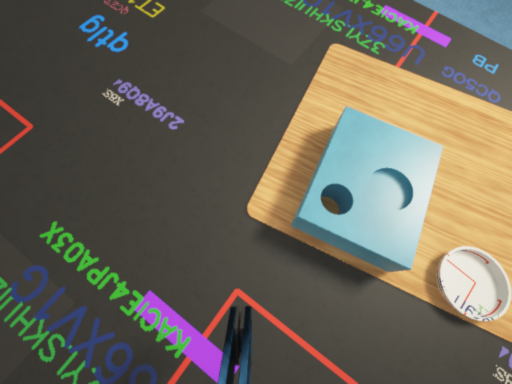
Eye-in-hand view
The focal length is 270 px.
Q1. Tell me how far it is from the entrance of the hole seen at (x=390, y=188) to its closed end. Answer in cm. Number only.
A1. 0.6

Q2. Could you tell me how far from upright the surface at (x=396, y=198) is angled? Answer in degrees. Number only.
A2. 90

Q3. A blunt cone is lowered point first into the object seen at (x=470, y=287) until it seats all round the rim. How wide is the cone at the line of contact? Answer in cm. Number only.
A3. 5.1

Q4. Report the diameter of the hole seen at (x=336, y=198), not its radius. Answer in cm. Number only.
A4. 2.5

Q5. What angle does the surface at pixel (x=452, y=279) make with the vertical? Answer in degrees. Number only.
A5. 90

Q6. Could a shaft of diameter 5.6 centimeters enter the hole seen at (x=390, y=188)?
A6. No.

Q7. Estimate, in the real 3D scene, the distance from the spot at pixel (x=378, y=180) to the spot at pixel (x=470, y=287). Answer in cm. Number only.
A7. 11.0

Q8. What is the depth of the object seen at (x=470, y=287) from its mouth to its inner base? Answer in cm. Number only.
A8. 0.7

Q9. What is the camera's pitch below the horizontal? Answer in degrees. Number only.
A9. 70

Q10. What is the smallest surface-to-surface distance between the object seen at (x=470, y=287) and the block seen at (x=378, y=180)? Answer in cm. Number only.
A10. 3.2

